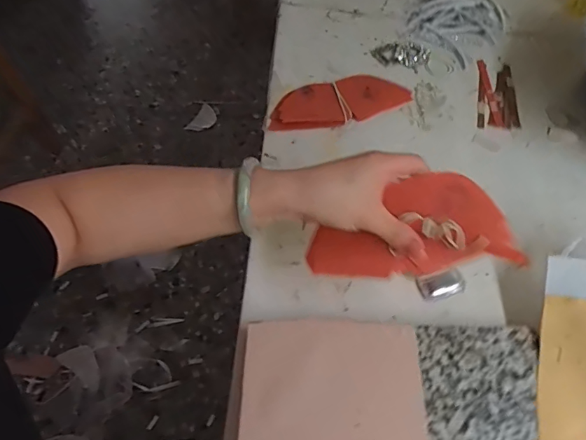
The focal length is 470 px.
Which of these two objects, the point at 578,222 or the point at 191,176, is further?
the point at 578,222

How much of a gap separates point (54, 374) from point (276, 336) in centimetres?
92.7

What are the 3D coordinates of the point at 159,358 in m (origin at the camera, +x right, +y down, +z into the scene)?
(-0.322, 0.335, 1.151)

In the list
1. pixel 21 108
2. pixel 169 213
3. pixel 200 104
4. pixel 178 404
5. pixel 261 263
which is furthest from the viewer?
pixel 200 104

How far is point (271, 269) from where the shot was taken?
50.2cm

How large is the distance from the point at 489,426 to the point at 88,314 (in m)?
1.065

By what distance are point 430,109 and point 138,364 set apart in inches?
35.51

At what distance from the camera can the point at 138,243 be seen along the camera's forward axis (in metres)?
0.400

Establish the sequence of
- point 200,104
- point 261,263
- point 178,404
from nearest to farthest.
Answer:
point 261,263
point 178,404
point 200,104

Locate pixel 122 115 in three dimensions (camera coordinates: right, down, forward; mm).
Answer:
(-592, -364, 1662)

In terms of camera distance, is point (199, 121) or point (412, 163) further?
point (199, 121)

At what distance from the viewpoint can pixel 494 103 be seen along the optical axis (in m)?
0.649

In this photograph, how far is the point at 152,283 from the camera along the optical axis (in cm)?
126.4

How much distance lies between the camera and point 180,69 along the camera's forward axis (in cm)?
176.4

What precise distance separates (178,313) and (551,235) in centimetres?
94.6

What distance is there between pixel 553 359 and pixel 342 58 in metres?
0.493

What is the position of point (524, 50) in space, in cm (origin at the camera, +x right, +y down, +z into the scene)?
(37.2, -27.3, 72.4)

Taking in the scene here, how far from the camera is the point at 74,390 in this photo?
1.109m

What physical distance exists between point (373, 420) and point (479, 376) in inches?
4.20

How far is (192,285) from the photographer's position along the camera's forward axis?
126.3cm

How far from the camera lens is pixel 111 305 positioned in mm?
1226

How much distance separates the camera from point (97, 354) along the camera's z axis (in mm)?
1157

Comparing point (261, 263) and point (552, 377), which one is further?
point (261, 263)
